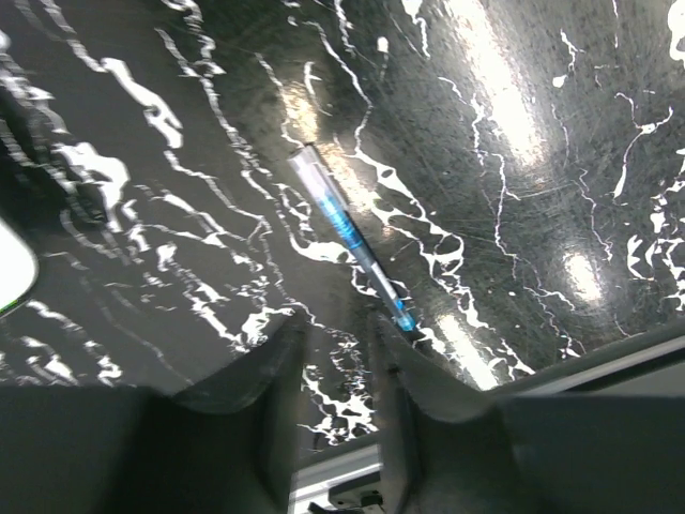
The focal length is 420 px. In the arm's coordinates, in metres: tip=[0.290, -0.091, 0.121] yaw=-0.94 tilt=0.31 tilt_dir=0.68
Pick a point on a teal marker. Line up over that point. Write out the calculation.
Teal marker: pixel (305, 161)
Spot straight below the gripper: (344, 194)
Offset right in the image ≈ -0.021 m
Offset up in the image ≈ 0.020 m
Image right, in the arm's axes = (cos(yaw), sin(yaw)) = (cos(-0.94), sin(-0.94)) = (0.590, -0.808)
Image up, in the arm's axes = (-sin(yaw), cos(yaw)) = (0.808, 0.590)
Move = offset right × image right + offset up × image up = -0.021 × (0.590, -0.808) + 0.020 × (0.808, 0.590) = (0.004, 0.029) m
Goal = tip + move = (0.290, -0.091) + (0.004, 0.029) = (0.294, -0.062) m
Distance to move = √(0.004² + 0.029²) = 0.029 m
Lined up before moving (within 0.02 m)? 0.029 ≥ 0.02, so no
